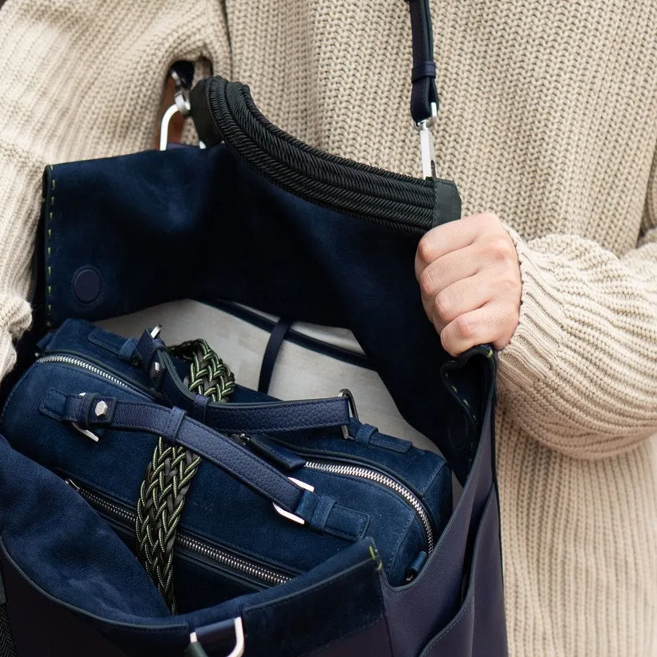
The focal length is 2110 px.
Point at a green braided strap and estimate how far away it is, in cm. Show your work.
Position in the image: (175, 474)
Edges: (155, 584), (206, 343)
Span in pixels = √((206 - 155)² + (584 - 343)²) = 246 px
Actual span ≈ 15.7 cm
Distance from the camera = focal length · actual span / span in pixels = 2110 · 15.7 / 246 = 134.7 cm
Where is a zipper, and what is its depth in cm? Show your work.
Position in the image: (209, 548)
Edges: (38, 363), (434, 548)
Span in pixels = √((434 - 38)² + (548 - 363)²) = 437 px
Actual span ≈ 27.3 cm
Distance from the camera = focal length · actual span / span in pixels = 2110 · 27.3 / 437 = 131.8 cm
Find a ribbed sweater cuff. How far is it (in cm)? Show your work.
Position in the image: (535, 324)
Edges: (527, 394), (541, 255)
Span in pixels = √((541 - 527)² + (394 - 255)²) = 140 px
Actual span ≈ 9.0 cm
Distance from the camera = focal length · actual span / span in pixels = 2110 · 9.0 / 140 = 135.6 cm
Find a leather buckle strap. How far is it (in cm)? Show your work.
Position in the image: (212, 452)
Edges: (47, 389), (366, 527)
Span in pixels = √((366 - 47)² + (527 - 389)²) = 348 px
Actual span ≈ 21.7 cm
Distance from the camera = focal length · actual span / span in pixels = 2110 · 21.7 / 348 = 131.6 cm
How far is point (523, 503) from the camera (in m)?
1.498
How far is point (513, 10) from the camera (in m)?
1.424
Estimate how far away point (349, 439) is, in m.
1.354
